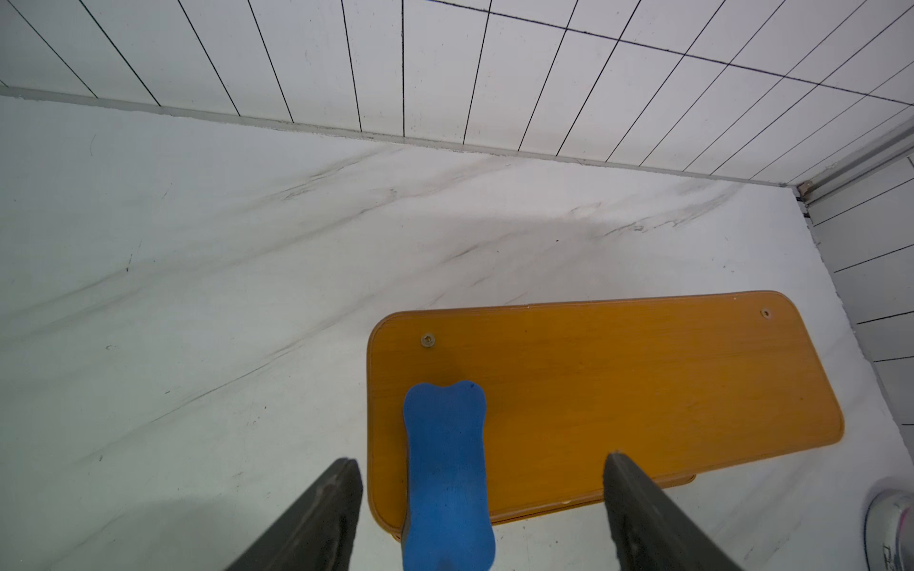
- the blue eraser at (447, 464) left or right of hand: Left.
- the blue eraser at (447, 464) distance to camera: 13 centimetres.
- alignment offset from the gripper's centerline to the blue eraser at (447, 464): Left by 1 centimetre; down by 3 centimetres.
